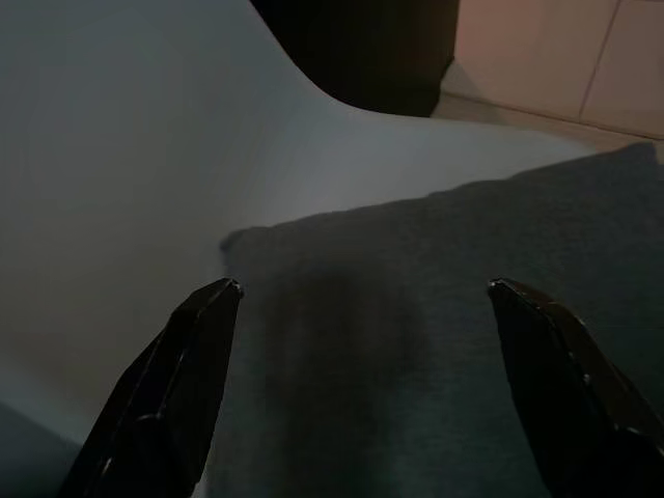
**Question:** What's the camera depth reading for the surface at (554, 260)?
**Answer:** Approx. 296 millimetres

**Question:** What's the camera depth reading for the surface at (558, 229)?
**Answer:** Approx. 311 millimetres

**Question:** What's the camera depth reading for the surface at (283, 415)?
**Answer:** Approx. 265 millimetres

**Question:** What's the camera depth reading for the surface at (260, 212)?
**Answer:** Approx. 423 millimetres

